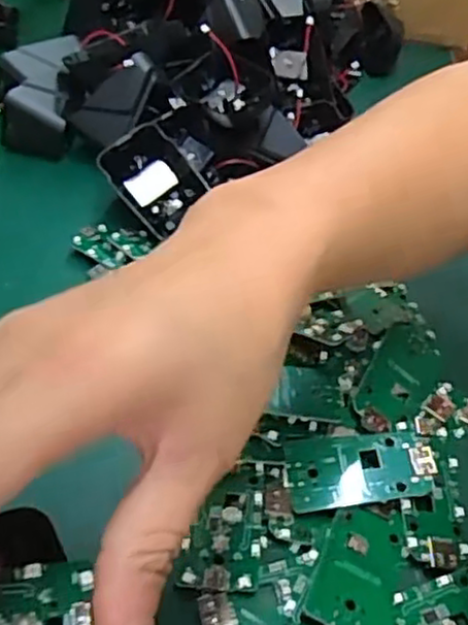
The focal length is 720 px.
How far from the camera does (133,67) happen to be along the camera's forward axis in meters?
0.433

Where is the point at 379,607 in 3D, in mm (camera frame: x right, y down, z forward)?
(54, 110, 271)

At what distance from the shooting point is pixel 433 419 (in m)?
0.331

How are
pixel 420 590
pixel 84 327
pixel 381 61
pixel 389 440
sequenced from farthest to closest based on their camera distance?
pixel 381 61 > pixel 389 440 > pixel 420 590 > pixel 84 327

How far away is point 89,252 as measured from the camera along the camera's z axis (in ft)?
1.311

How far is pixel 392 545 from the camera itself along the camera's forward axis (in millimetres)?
293

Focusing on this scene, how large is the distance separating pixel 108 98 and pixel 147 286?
11.74 inches

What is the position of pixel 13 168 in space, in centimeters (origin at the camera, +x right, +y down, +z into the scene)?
(-14.0, -9.2, 45.8)

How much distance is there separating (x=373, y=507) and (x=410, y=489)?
1.7 centimetres

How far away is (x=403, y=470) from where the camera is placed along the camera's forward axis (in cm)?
30.5

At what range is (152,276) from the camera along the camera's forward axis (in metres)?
0.187

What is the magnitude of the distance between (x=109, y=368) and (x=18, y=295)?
243mm

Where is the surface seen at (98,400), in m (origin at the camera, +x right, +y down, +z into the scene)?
(-0.030, 0.019, 0.159)

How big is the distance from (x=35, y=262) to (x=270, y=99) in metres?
0.176

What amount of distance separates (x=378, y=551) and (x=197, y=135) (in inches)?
11.10

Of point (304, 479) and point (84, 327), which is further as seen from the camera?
point (304, 479)

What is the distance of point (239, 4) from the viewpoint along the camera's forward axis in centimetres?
50.8

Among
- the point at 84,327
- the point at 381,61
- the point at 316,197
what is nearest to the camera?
the point at 84,327

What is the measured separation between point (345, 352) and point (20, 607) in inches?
8.06

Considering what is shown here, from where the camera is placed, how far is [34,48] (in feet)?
1.602

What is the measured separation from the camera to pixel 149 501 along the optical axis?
0.585 feet

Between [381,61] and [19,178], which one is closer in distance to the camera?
[19,178]

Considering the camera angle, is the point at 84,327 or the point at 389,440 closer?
the point at 84,327
